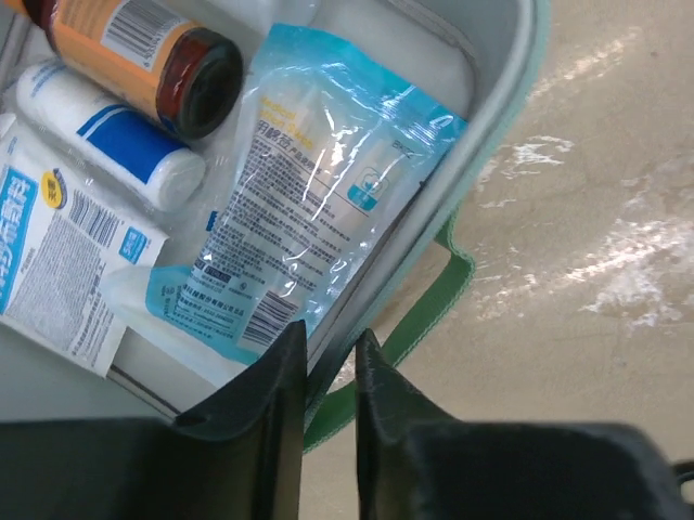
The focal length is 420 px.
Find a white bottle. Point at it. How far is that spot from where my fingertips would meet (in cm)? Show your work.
Where the fingertips would meet: pixel (330, 333), depth ≈ 14.8 cm
White bottle: pixel (114, 138), depth ≈ 18.0 cm
Ahead = object depth − fingertip depth = 18.0 − 14.8 = 3.2 cm
Right of the fingertips ≈ -9.5 cm
Down from the fingertips ≈ -7.8 cm
Straight-line distance = √(ahead² + right² + down²) = √(3.2² + (-9.5)² + (-7.8)²) = 12.7 cm
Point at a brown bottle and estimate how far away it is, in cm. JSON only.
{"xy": [171, 67], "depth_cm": 15.7}
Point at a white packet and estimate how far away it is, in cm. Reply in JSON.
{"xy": [66, 237], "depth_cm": 20.3}
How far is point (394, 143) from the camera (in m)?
0.172
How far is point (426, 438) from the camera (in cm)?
3.2
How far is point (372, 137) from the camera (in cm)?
17.2
